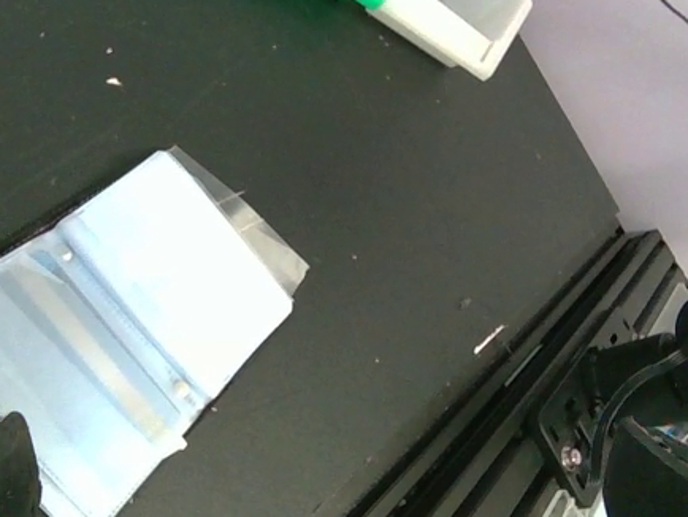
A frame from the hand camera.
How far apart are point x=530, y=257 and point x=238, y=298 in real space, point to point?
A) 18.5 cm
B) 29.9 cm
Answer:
B
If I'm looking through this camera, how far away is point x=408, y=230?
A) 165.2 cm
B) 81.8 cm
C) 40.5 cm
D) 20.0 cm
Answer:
C
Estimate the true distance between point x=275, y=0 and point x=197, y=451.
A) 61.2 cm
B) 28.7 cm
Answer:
B
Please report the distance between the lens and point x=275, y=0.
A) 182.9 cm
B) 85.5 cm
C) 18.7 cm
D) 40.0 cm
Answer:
D
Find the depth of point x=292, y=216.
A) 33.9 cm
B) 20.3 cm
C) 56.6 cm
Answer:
A
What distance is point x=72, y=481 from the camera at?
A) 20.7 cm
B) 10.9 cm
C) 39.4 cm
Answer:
A
